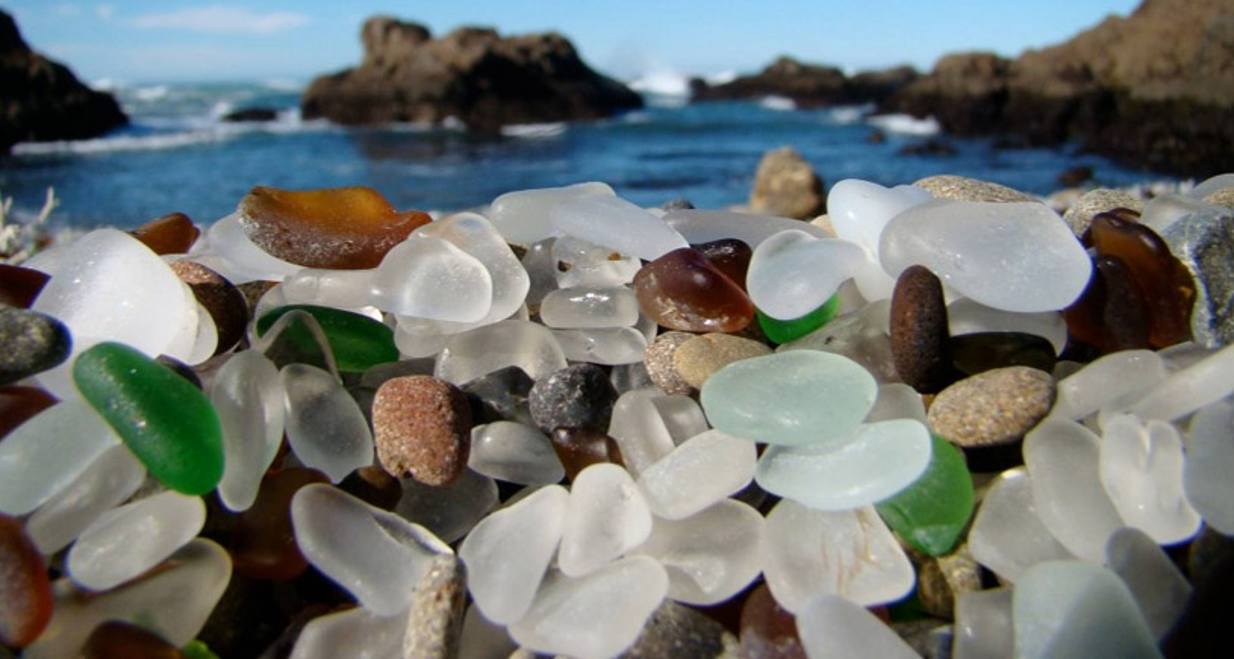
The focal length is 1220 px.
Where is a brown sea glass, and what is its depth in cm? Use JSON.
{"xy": [326, 224], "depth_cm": 16.6}
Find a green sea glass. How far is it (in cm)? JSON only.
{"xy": [155, 415], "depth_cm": 12.8}
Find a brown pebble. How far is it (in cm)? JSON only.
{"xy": [921, 331], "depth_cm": 13.8}
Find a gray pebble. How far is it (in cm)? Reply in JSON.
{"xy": [969, 190], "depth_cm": 18.0}
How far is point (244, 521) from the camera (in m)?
0.14
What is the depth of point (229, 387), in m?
0.14
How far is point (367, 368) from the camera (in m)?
0.16
